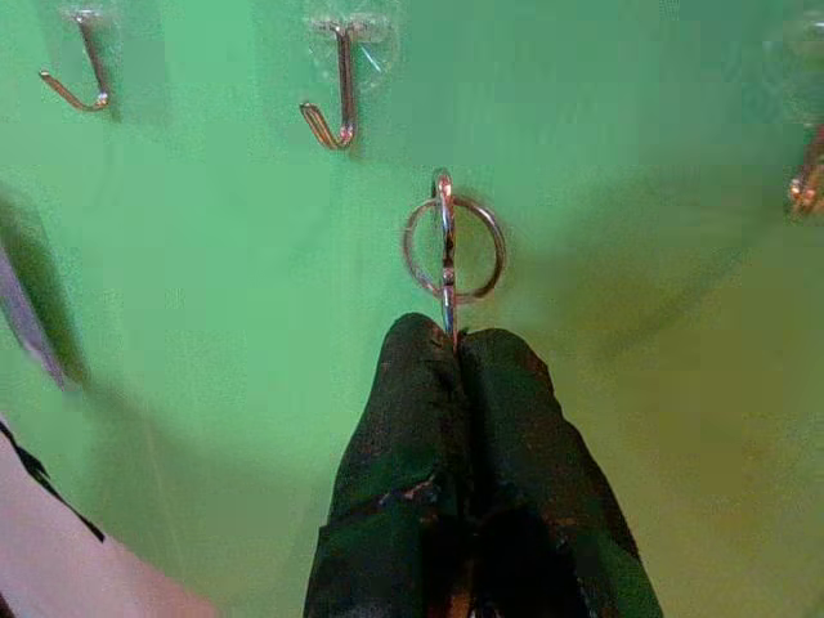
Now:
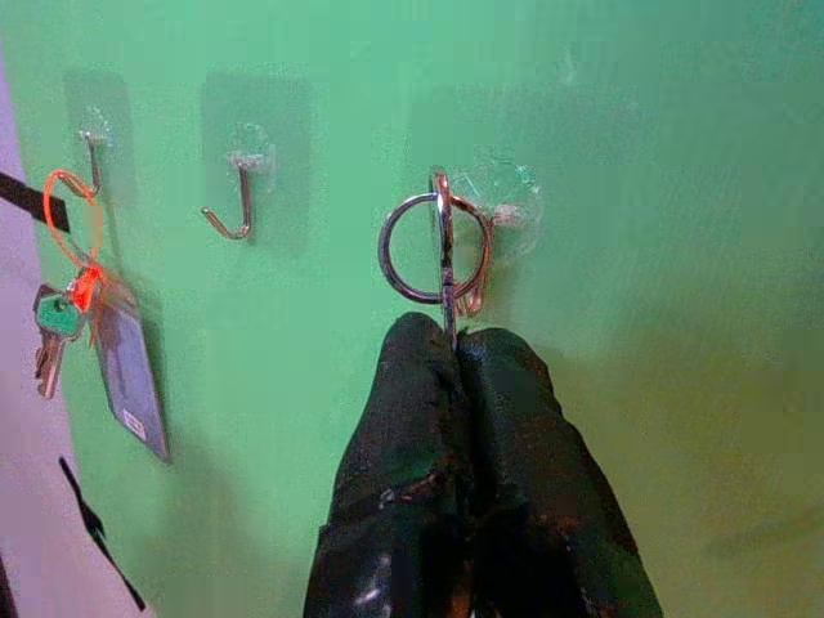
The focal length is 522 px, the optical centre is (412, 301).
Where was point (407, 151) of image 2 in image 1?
out of view
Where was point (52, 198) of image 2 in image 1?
out of view
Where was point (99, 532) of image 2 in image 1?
[41, 473]
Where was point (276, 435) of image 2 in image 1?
[182, 335]
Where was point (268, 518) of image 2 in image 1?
[194, 422]
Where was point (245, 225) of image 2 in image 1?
[98, 102]
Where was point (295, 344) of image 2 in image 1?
[179, 230]
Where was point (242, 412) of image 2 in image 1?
[145, 318]
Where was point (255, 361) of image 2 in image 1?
[145, 258]
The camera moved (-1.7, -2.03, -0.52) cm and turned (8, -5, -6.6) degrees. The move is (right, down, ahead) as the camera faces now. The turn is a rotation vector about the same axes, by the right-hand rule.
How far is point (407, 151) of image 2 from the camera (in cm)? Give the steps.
Match in image 1: out of view, so can't triangulate
Depth ≈ 13.0 cm
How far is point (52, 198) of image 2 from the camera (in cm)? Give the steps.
Match in image 1: out of view, so can't triangulate
Depth ≈ 25.6 cm
